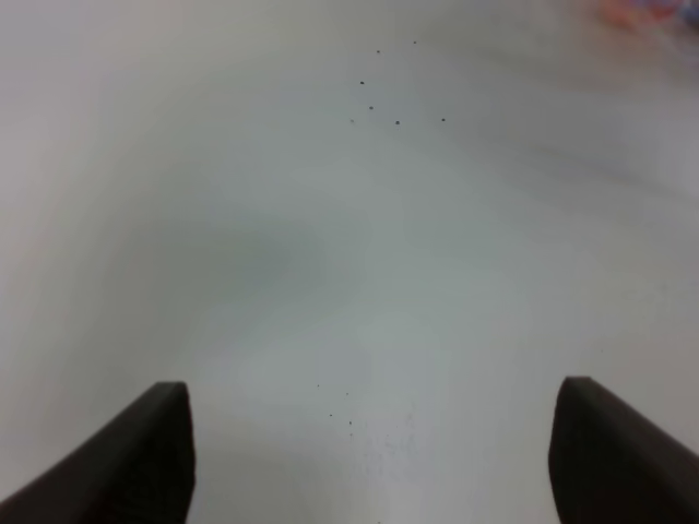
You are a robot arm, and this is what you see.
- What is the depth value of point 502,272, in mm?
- Approximately 418 millimetres.
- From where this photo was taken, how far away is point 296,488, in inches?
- Approximately 13.6 inches.
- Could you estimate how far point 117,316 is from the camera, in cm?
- Approximately 39.5 centimetres.
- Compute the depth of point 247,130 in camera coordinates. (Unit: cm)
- Approximately 47.4 centimetres.
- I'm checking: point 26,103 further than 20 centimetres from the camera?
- Yes.
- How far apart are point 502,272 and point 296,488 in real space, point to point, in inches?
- Approximately 7.1 inches.
